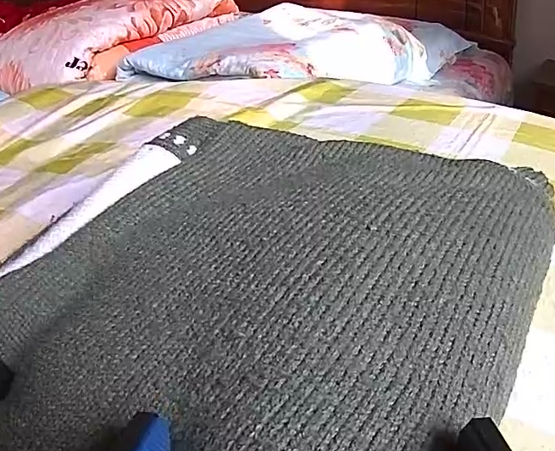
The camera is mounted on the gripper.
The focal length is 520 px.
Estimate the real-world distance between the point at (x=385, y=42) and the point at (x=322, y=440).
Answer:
Approximately 45.4 inches.
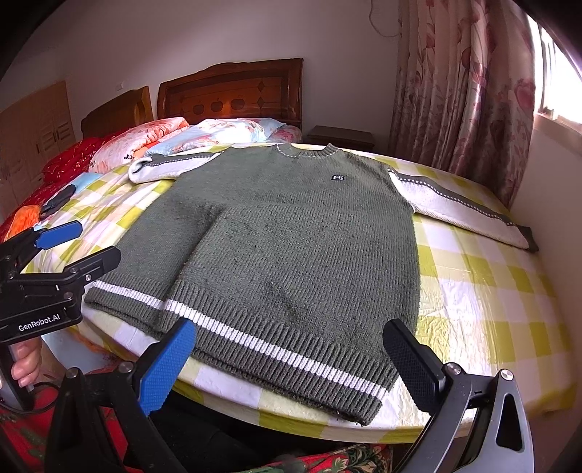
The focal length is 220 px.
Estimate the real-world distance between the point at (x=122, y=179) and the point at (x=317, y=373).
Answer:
Approximately 26.7 inches.
